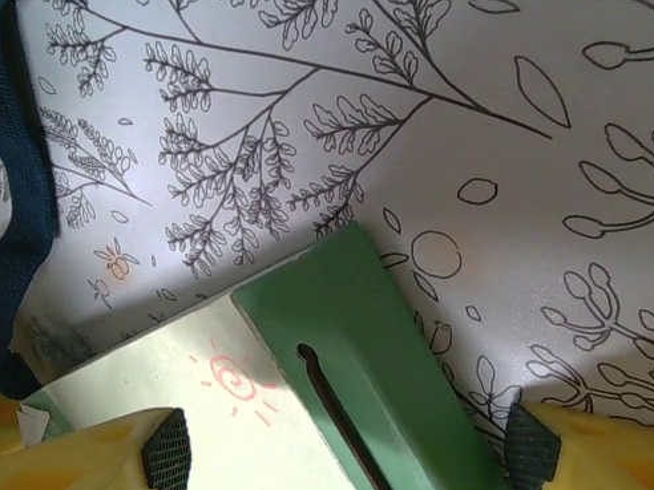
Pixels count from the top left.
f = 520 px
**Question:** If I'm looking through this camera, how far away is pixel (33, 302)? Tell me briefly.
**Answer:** Its depth is about 18.6 cm.

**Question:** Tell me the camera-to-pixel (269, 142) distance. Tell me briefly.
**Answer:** Approximately 9.8 cm.

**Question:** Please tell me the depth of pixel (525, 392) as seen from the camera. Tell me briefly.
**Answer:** Somewhere near 8.9 cm.

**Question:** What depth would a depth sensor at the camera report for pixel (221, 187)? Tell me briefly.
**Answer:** Close to 11.0 cm.

